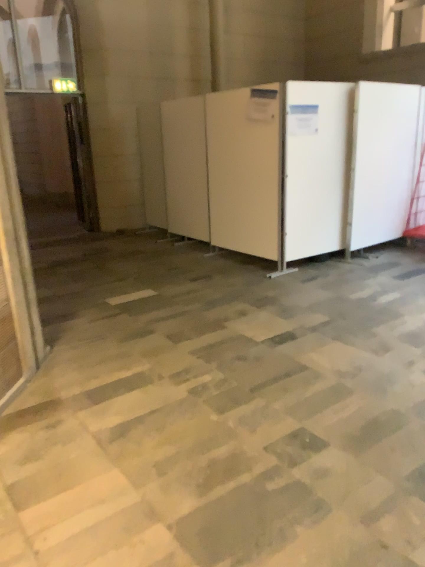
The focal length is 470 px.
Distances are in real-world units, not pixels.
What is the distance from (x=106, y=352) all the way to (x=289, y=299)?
5.76 feet

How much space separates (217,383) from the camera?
9.47 ft

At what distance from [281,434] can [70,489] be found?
102cm

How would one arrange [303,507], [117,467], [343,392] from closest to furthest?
[303,507], [117,467], [343,392]

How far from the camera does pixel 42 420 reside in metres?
2.55

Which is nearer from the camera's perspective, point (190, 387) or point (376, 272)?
point (190, 387)

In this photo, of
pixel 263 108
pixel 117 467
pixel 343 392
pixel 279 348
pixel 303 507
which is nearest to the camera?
pixel 303 507

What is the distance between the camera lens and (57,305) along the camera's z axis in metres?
4.30

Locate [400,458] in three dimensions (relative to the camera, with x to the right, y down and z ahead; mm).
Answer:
(868, 831, 2146)

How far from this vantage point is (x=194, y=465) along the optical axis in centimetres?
216

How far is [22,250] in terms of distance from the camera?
2885 millimetres

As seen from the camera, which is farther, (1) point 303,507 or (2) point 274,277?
(2) point 274,277

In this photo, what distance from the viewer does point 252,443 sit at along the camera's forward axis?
90.6 inches

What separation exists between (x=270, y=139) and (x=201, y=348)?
2.50 metres

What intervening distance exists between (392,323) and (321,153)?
2171 mm

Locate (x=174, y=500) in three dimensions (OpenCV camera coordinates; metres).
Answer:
(-0.15, 0.93, 1.96)

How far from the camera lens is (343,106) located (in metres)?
4.98

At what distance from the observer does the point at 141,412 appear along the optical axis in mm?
2602

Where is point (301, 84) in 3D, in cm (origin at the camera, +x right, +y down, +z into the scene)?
(89, -193, 467)

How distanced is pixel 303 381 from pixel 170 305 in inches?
67.6

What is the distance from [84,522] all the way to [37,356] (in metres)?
1.39

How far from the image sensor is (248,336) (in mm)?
3541

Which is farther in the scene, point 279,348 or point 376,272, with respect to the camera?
point 376,272
